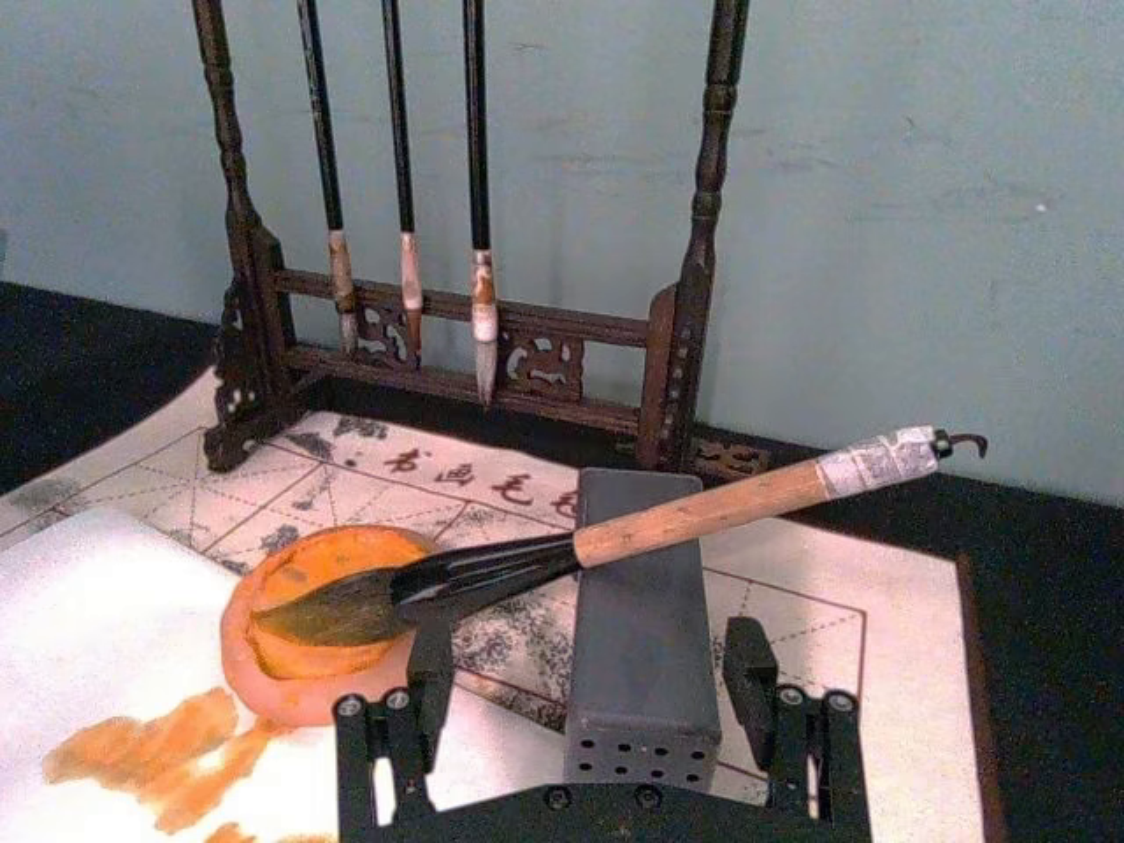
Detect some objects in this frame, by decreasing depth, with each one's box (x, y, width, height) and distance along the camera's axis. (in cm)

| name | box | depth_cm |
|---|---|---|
| dark wooden brush stand | [193, 0, 567, 472] | 41.5 |
| wooden handle calligraphy brush | [383, 0, 40, 360] | 34.5 |
| wooden handle calligraphy brush | [464, 0, 35, 407] | 33.2 |
| calligraphy practice mat | [0, 376, 982, 465] | 30.1 |
| white paper sheet | [0, 509, 564, 334] | 29.8 |
| wooden handle calligraphy brush | [255, 427, 732, 219] | 26.6 |
| orange paint dish | [221, 525, 213, 202] | 25.5 |
| gray rectangular box | [566, 469, 156, 321] | 19.7 |

